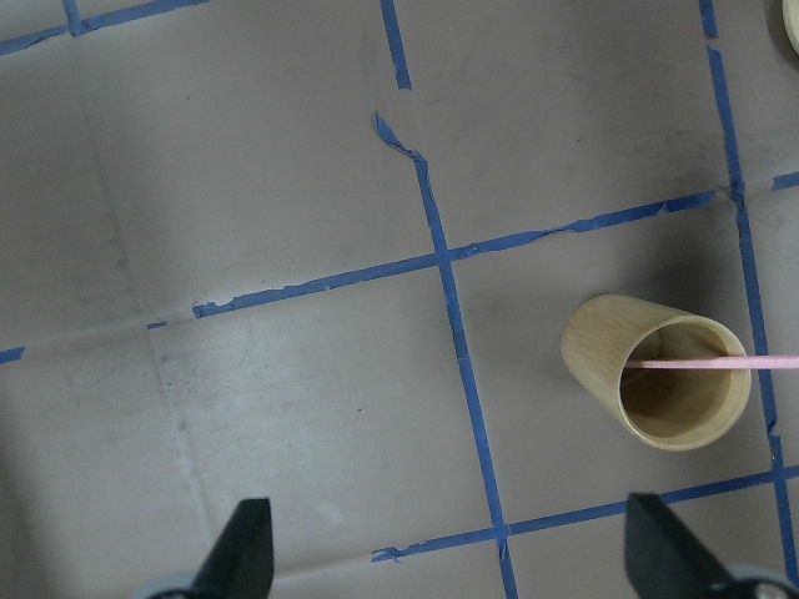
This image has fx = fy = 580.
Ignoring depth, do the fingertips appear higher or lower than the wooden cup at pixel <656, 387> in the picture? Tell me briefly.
In the picture, the fingertips appear lower than the wooden cup at pixel <656, 387>.
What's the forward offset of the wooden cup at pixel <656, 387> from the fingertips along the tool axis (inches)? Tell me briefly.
About 10.7 inches, forward only.
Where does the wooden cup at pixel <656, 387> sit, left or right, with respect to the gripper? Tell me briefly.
Right, I think.
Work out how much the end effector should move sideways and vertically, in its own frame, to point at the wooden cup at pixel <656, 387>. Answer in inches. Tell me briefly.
Shift 7.0 inches right and 1.3 inches down.
